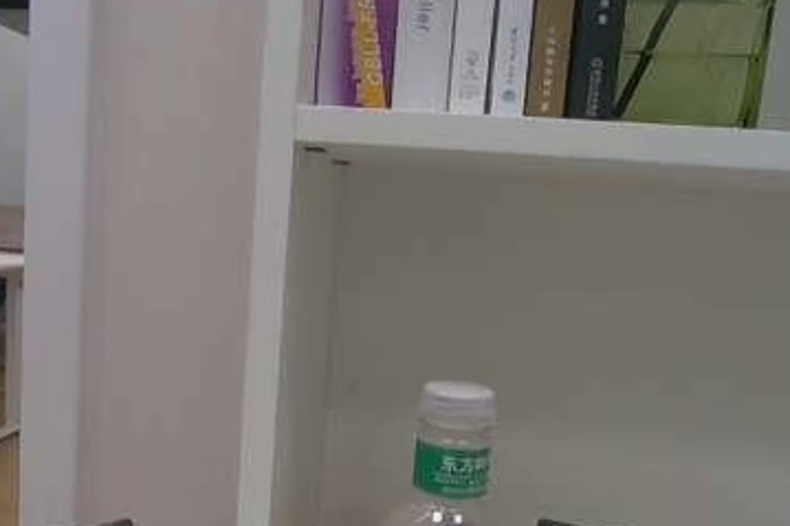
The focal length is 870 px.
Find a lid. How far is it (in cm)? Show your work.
Pixel: (452, 403)
Edges: (421, 404), (494, 404)
Size in pixels = 494 − 421 = 73 px
Physical size ≈ 3.8 cm
Depth = focal length × physical size / size in pixels = 870 × 3.8 / 73 = 45.3 cm
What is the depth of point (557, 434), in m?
0.668
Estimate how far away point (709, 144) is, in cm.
40.1
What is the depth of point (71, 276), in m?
0.707
